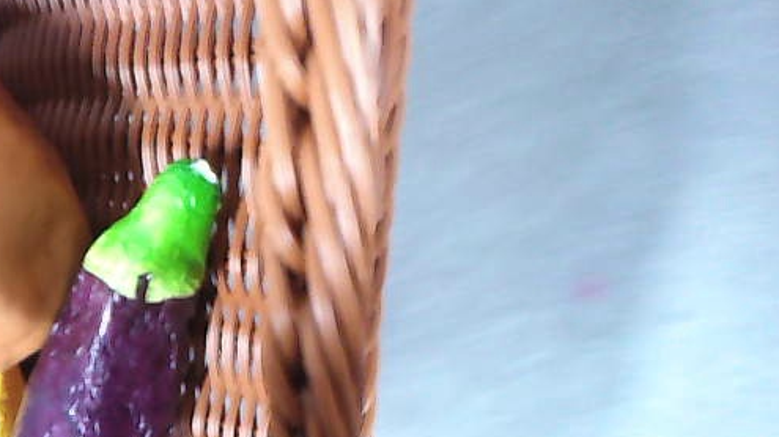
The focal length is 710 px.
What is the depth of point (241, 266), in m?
0.180
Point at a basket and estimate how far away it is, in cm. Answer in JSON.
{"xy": [132, 77], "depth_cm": 19.8}
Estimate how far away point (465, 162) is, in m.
0.313
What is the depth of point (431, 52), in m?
0.310
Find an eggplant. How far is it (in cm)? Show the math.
Pixel: (104, 393)
Edges: (38, 360), (181, 392)
Apparent span = sqrt((181 - 38)^2 + (392 - 360)^2) = 147 px
Actual span ≈ 3.7 cm
Depth = focal length * actual span / apparent span = 710 * 3.7 / 147 = 17.9 cm
